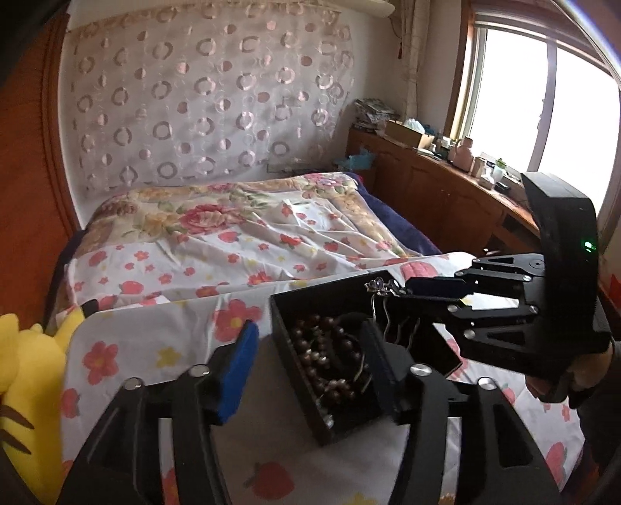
- Check which of the spot at column 174, row 164 and the spot at column 147, row 255 is farther from the camera.
- The spot at column 174, row 164.
- Which of these two is further from the camera: the spot at column 382, row 69, the spot at column 391, row 438?
- The spot at column 382, row 69.
- What's the camera's distance to the spot at column 267, row 225?
- 85 centimetres.
